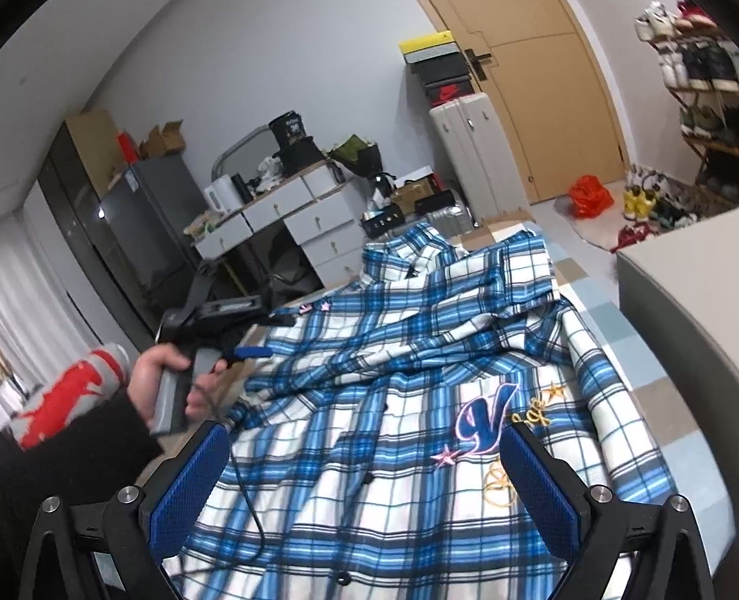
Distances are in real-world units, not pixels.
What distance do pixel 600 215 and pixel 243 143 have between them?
1.89 m

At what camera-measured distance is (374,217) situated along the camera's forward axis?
4.004ft

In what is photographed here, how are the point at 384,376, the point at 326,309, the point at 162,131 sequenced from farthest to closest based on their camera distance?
the point at 162,131 > the point at 326,309 > the point at 384,376

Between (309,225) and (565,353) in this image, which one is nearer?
(565,353)

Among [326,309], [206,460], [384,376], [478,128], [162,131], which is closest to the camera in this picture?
[206,460]

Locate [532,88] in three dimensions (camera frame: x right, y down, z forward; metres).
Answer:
(0.840, -1.130, 1.281)

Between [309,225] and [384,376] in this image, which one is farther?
[309,225]

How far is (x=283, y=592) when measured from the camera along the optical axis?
0.550 ft

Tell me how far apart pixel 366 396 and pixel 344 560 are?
17.1cm

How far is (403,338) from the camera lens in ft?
1.18

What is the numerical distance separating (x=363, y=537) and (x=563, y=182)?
1.90 m

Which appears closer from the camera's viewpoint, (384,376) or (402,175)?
(384,376)

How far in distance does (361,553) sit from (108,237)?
7.744 ft

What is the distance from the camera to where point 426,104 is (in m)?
1.46

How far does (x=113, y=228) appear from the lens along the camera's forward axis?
5.158ft

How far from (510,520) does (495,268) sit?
0.26 meters

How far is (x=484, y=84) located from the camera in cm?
133.9

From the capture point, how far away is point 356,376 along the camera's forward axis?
14.10 inches

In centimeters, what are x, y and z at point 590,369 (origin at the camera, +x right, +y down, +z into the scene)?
(16.6, 4.8, 19.9)

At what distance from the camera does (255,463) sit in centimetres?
31.7

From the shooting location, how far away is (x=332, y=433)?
12.32 inches

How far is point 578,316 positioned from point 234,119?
2.00m

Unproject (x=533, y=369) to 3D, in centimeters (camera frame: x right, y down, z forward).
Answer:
(14.9, 6.0, 26.5)
